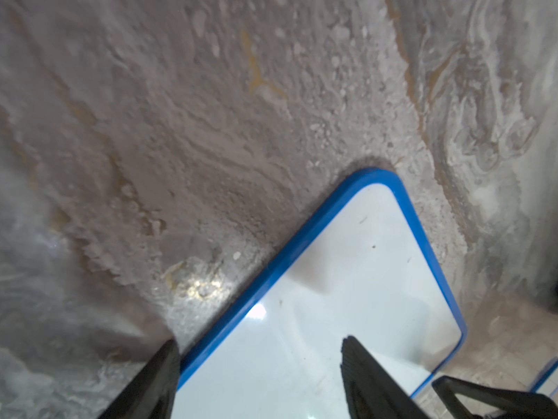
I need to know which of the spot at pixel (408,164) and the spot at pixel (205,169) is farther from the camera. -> The spot at pixel (408,164) is more distant.
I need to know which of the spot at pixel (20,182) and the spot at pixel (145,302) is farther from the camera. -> The spot at pixel (145,302) is more distant.
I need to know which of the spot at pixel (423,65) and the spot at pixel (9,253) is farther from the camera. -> The spot at pixel (423,65) is more distant.
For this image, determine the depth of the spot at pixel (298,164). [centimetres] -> Depth: 8.5 centimeters.
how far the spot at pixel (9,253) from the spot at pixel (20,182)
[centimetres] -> Roughly 1.9 centimeters.
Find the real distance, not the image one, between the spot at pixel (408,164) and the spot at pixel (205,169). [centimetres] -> I get 9.0 centimeters.
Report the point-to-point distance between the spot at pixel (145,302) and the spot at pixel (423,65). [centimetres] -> The distance is about 13.0 centimeters.
